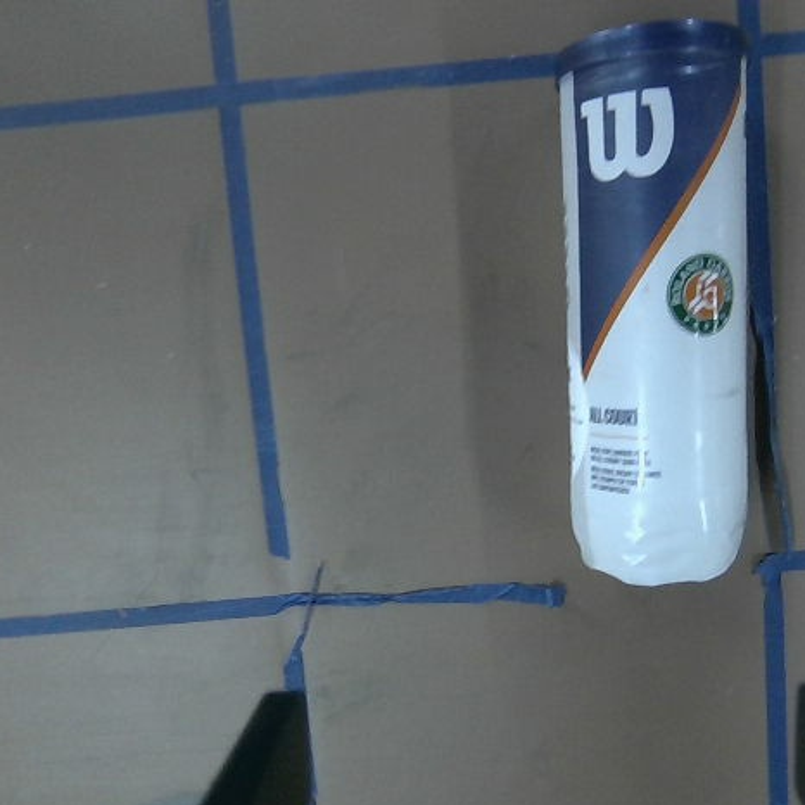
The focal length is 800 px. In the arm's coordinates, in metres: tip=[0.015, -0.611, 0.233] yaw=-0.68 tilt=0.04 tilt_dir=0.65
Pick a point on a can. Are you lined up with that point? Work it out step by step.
Can: pixel (650, 90)
Going straight down, the gripper lands at: (512, 504)
Offset right in the image ≈ 0.052 m
Offset up in the image ≈ 0.167 m
Image right, in the arm's axes = (cos(yaw), sin(yaw)) = (cos(-0.68), sin(-0.68)) = (0.778, -0.629)
Image up, in the arm's axes = (-sin(yaw), cos(yaw)) = (0.629, 0.778)
Move = offset right · image right + offset up · image up = 0.052 · (0.778, -0.629) + 0.167 · (0.629, 0.778) = (0.145, 0.097) m
New position = tip + move = (0.015, -0.611) + (0.145, 0.097) = (0.160, -0.514) m
Distance to move = √(0.145² + 0.097²) = 0.174 m
Lined up (within 0.02 m)? 0.174 ≥ 0.02, so no
